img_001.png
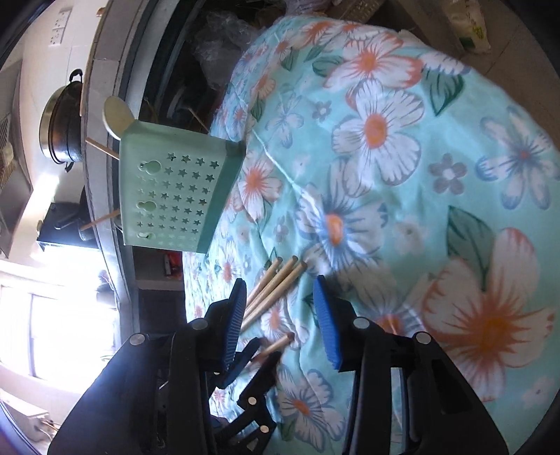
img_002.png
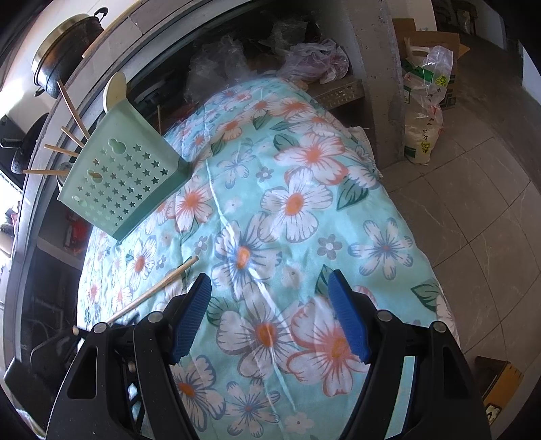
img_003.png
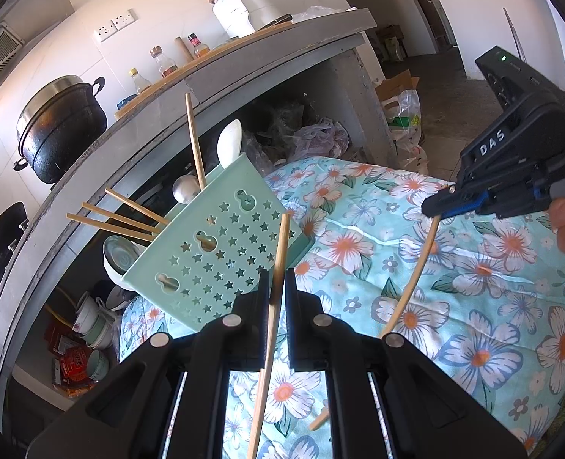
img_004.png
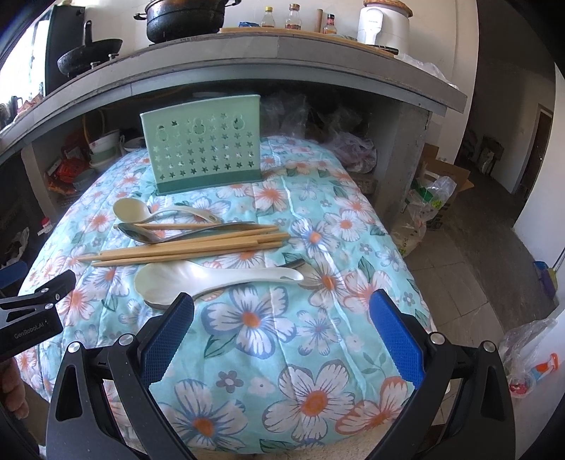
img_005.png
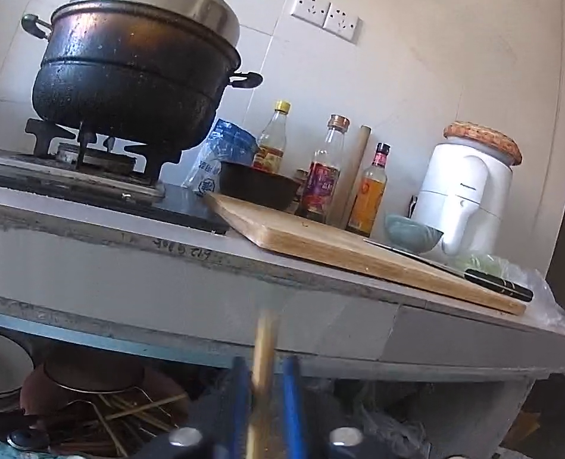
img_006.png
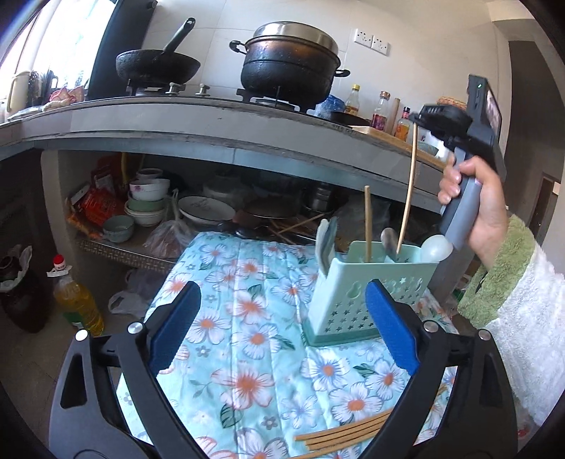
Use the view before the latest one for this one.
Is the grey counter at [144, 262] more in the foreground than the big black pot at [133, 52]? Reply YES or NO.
YES

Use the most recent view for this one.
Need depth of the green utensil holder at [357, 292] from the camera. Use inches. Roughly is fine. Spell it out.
ten inches

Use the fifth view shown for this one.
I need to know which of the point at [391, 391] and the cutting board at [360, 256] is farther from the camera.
the point at [391, 391]

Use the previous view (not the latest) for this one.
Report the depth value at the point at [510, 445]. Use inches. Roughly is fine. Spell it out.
thirty-two inches

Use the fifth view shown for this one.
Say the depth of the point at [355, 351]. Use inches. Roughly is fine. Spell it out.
twelve inches

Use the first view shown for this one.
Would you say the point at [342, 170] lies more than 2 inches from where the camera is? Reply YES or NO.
YES

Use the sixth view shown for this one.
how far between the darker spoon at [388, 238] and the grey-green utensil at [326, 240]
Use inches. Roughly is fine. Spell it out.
four inches

